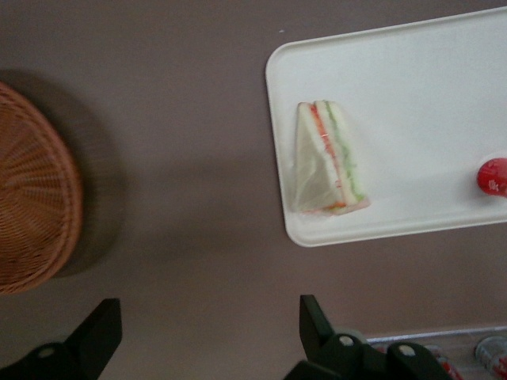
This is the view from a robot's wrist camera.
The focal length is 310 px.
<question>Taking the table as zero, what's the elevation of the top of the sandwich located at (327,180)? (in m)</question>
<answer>0.096</answer>
